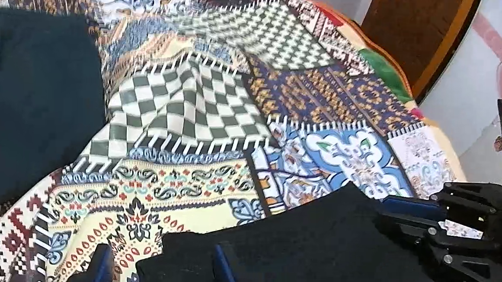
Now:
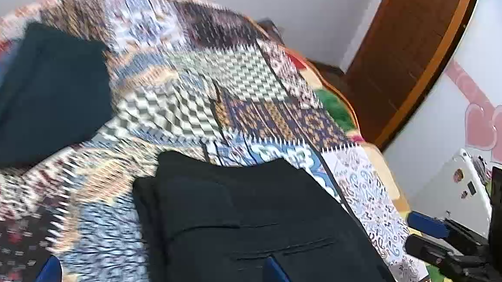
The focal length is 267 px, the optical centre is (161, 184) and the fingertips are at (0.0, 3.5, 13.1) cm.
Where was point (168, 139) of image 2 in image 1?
[193, 153]
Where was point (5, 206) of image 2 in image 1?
out of view
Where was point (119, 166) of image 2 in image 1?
[114, 223]
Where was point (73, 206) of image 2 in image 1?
out of view
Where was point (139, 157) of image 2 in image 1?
[147, 197]
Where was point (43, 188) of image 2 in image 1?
[18, 245]
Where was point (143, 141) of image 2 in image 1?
[152, 166]
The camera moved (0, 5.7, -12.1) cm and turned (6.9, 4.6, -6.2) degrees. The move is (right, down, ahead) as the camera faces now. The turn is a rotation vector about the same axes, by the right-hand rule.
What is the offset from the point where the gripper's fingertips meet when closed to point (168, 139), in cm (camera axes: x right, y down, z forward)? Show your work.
Match in image 1: (193, 153)
Lens distortion: small
With the camera's turn undone = (193, 153) rotated by (-6.9, -4.6, 6.2) degrees = (173, 188)
Disparity in y = 188 - 139 = 49 px
Pixels from centre = 188 - 184 = 4 px
Depth = (focal length * move down - pixels from centre * move ahead) / disparity = (267 * 5.7 - 4 * (-12.1)) / 49 = (1521.9 - (-48.4)) / 49 = 1570.3 / 49 = 32.0 cm
Right of the camera = (x - centre x) * depth / focal length = (168 - 161) * 32.0 / 267 = 0.8 cm
Down from the camera = (y - centre y) * depth / focal length = (139 - 184) * 32.0 / 267 = -5.4 cm
Offset = (right, down, depth) - fingertips = (0.8, -5.4, 32.0) - (0.0, 3.5, 13.1) = (0.8, -8.9, 18.9) cm
Between the fingers? no
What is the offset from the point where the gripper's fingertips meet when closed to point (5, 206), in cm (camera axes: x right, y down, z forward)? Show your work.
Match in image 1: out of view, so can't triangulate
Depth by eye: about 29.4 cm
Right of the camera: about -19.7 cm
Down from the camera: about 2.8 cm
Offset = (right, down, depth) - fingertips = (-19.7, 2.8, 29.4) - (0.0, 3.5, 13.1) = (-19.7, -0.7, 16.3) cm
Between the fingers? no
